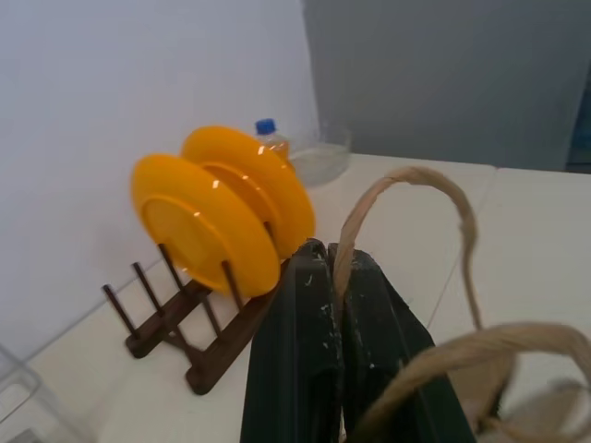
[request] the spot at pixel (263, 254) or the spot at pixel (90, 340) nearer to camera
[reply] Looking at the spot at pixel (263, 254) and the spot at pixel (90, 340), what sits nearer the lens is the spot at pixel (263, 254).
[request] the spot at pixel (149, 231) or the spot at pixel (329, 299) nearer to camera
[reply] Looking at the spot at pixel (149, 231) and the spot at pixel (329, 299), what sits nearer the lens is the spot at pixel (329, 299).
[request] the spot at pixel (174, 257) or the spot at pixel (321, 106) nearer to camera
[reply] Looking at the spot at pixel (174, 257) and the spot at pixel (321, 106), what sits nearer the lens is the spot at pixel (174, 257).
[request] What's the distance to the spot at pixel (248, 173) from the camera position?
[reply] Relative to the camera, the spot at pixel (248, 173) sits at a depth of 36.5 cm.
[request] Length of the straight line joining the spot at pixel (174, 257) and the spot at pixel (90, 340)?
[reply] The estimated distance from the spot at pixel (90, 340) to the spot at pixel (174, 257) is 15.0 cm.
